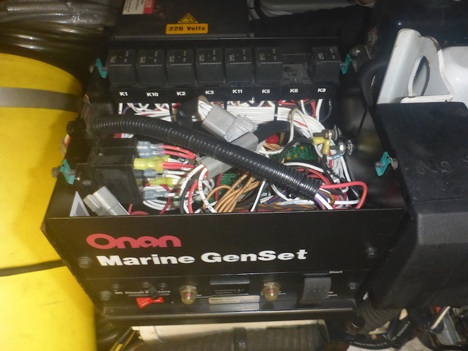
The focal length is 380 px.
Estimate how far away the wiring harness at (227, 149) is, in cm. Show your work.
Opposite edges: (97, 119), (367, 192)
True size ≈ 29.0 cm
Size in the image = √((367 − 97)² + (192 − 119)²) = 280 px
Depth = focal length × true size / size in the image = 380 × 29.0 / 280 = 39.4 cm
